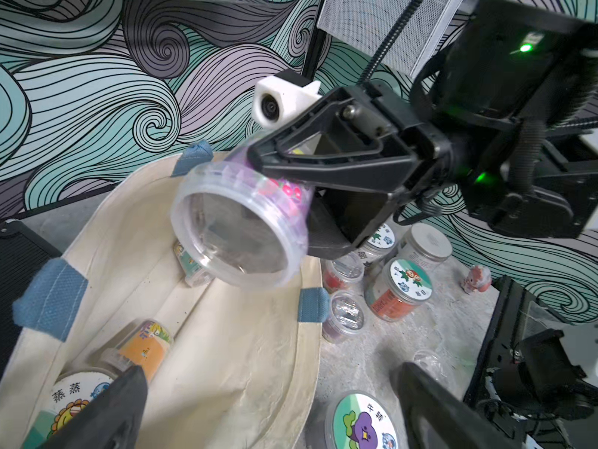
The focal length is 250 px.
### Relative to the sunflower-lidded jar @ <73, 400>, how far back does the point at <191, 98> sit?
34.6 cm more distance.

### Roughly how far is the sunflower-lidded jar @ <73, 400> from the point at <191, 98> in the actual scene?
About 55.7 cm.

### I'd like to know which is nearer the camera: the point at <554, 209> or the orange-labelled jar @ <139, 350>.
The closer one is the point at <554, 209>.

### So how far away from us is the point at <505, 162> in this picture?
It's roughly 17.7 cm from the lens.

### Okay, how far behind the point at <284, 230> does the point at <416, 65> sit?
45.2 cm, approximately.

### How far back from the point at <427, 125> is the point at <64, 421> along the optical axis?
Just about 5.7 cm.

